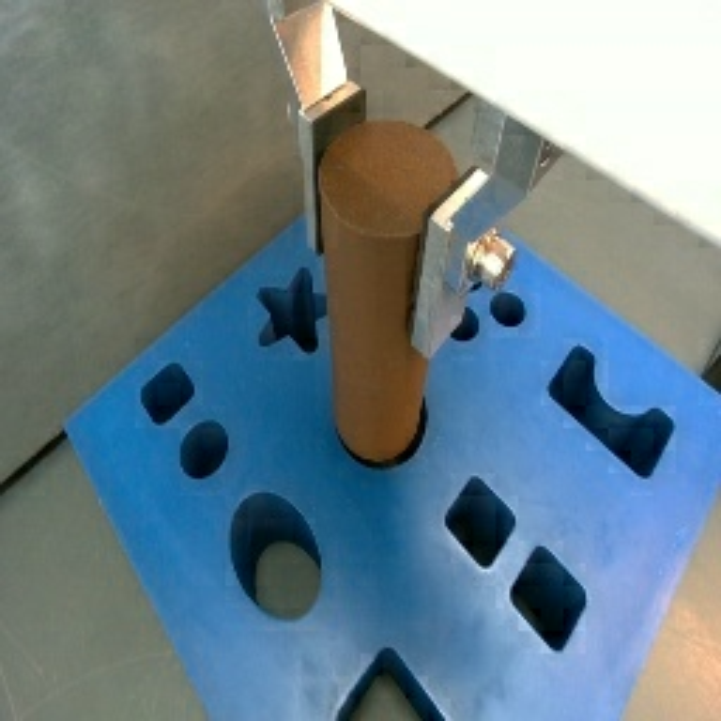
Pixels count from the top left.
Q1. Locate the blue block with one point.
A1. (392,564)

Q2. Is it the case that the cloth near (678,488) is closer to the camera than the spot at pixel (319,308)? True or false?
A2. No cloth in this image.

